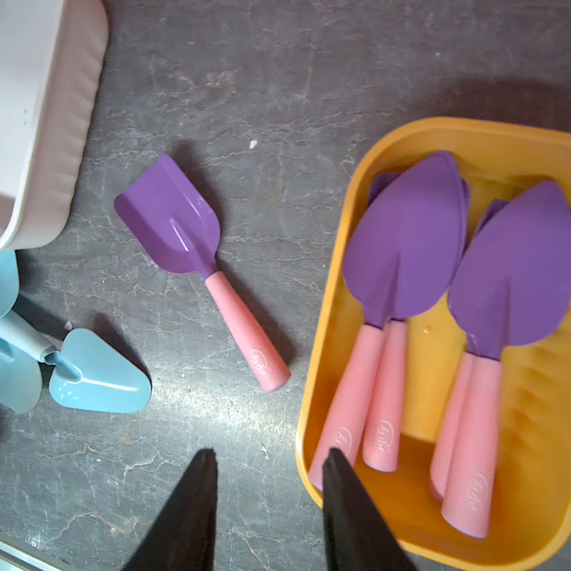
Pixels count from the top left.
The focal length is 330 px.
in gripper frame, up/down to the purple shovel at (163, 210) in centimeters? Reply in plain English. In the tool frame, the up-or-down offset from the tool line to the purple shovel at (163, 210) is 1.4 cm up.
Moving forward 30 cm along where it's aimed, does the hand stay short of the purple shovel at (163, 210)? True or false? False
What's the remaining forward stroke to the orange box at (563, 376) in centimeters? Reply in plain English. Ignoring sideways offset, the orange box is ahead of the fingertips along the tool axis by 10.4 cm.
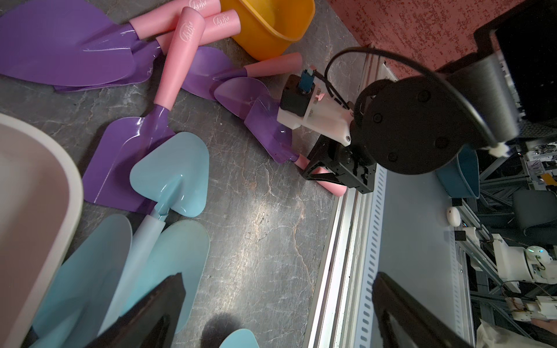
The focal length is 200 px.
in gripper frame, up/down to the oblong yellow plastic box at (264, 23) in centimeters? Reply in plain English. In the tool frame, the up-or-down offset from the tool line to the oblong yellow plastic box is 13.5 cm up.
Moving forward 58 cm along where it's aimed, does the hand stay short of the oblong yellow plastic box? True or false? False
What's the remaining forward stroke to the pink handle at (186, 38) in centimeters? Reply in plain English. Ignoring sideways offset, the pink handle at (186, 38) is ahead of the fingertips along the tool axis by 17.8 cm.
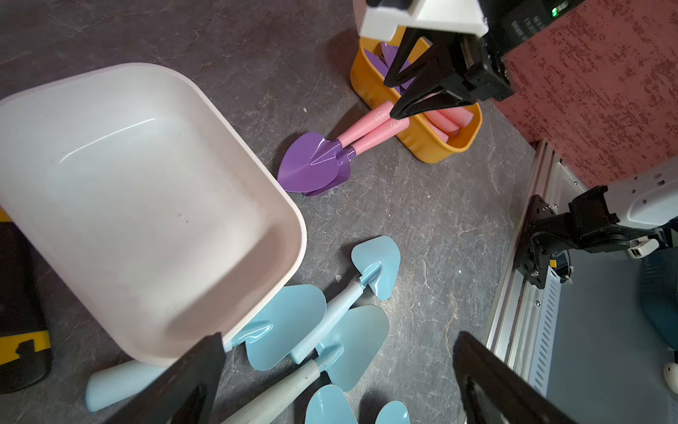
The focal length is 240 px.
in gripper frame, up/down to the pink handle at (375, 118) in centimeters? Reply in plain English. In the tool frame, the up-or-down offset from the tool line to the pink handle at (375, 118) is 4.2 cm up.
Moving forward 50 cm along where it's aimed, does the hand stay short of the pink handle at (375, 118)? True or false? False
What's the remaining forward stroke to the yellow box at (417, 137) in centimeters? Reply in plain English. Ignoring sideways offset, the yellow box at (417, 137) is ahead of the fingertips along the tool axis by 33.7 cm.
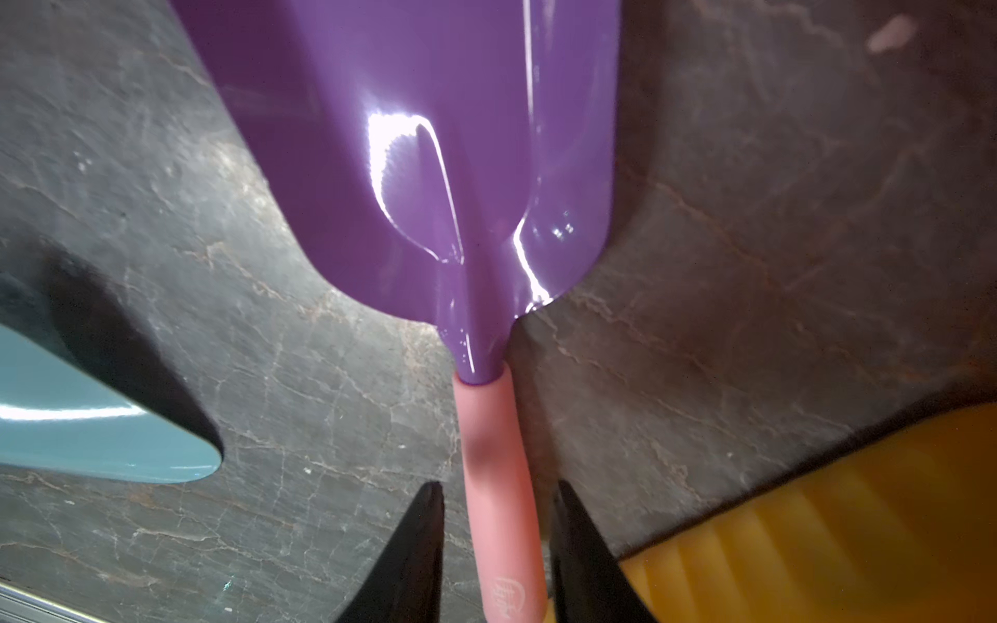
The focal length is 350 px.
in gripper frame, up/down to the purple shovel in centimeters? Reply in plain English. In the tool frame, the up-or-down offset from the tool line to the purple shovel is 8.8 cm up.
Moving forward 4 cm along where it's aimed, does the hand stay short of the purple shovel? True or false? False
